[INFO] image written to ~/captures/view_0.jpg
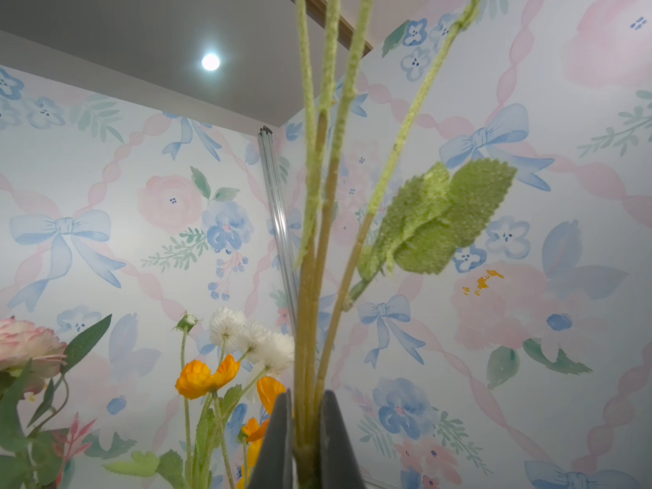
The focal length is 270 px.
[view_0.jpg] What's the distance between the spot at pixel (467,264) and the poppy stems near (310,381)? 0.557 m.
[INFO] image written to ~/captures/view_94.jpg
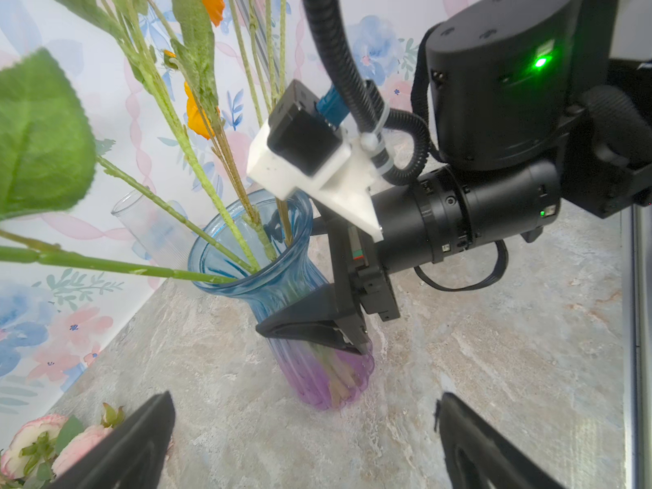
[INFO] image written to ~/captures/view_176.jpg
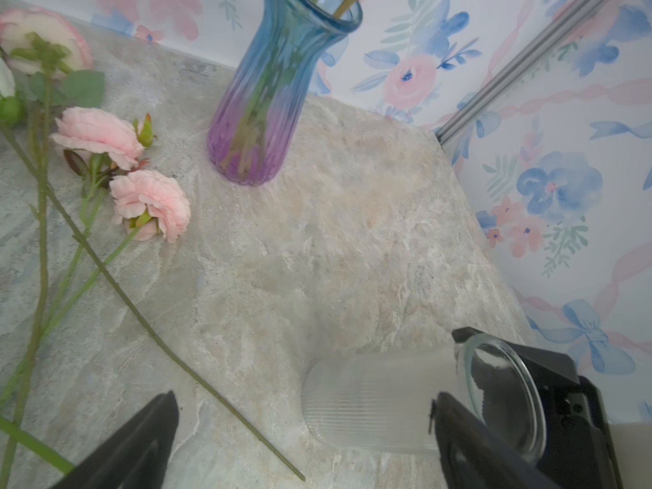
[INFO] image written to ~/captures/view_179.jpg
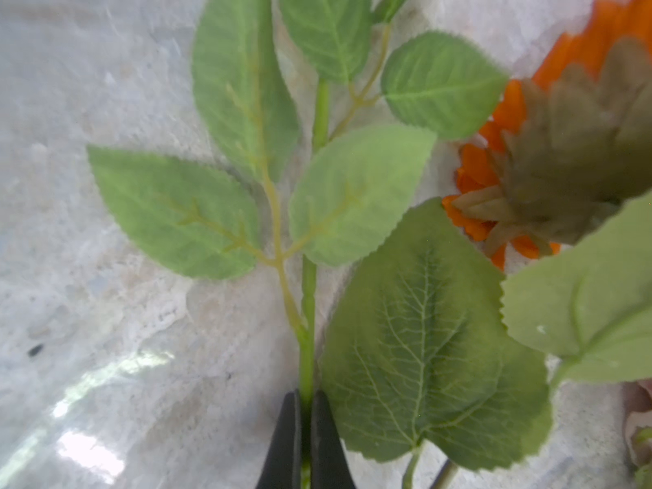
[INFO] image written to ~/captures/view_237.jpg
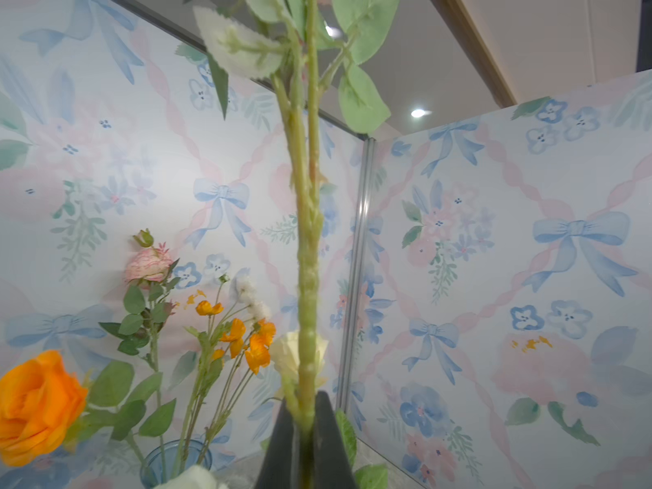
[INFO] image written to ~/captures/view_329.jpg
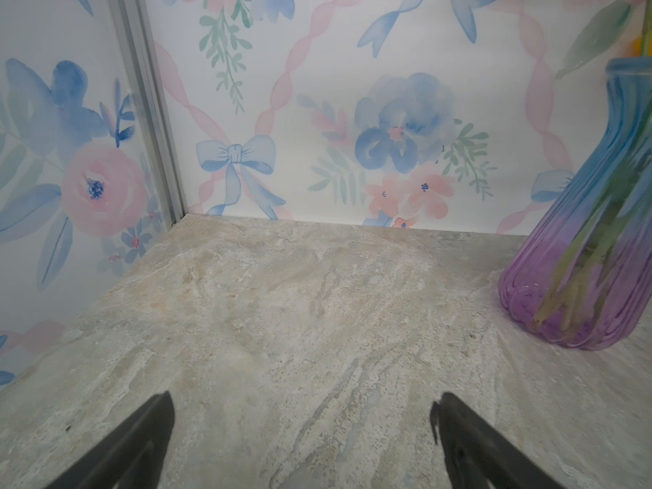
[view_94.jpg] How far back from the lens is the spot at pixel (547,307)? 0.315 m.
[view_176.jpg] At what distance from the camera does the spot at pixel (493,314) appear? 0.585 m.
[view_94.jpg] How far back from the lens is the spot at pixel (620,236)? 0.341 m.
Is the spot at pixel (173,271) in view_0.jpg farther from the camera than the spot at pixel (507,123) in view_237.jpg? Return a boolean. False
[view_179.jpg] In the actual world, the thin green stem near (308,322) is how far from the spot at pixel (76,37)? 0.113 m.
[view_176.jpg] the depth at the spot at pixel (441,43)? 0.611 m.
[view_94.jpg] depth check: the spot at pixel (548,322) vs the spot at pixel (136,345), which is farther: The spot at pixel (136,345).
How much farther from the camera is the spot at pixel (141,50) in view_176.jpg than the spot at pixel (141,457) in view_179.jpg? 0.305 m.
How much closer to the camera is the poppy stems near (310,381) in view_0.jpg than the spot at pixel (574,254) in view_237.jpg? 0.538 m.
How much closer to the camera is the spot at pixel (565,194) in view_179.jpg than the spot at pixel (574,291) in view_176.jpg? 0.534 m.
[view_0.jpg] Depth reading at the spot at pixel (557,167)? 0.482 m.
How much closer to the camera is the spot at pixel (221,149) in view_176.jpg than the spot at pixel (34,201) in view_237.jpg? 0.079 m.
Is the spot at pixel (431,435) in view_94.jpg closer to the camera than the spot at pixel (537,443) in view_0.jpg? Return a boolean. True
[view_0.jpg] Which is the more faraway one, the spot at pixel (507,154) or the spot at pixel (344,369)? The spot at pixel (344,369).
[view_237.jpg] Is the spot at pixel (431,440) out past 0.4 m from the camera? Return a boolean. True
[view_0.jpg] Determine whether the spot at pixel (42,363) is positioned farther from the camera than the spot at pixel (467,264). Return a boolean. False
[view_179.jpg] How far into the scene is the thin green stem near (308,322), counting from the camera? 0.099 m.
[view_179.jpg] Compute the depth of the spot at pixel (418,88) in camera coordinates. 0.093 m.
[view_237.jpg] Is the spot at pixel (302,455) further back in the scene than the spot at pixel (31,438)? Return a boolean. False
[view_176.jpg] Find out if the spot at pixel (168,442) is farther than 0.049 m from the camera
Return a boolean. True
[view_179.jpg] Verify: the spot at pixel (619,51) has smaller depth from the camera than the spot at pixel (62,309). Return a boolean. False
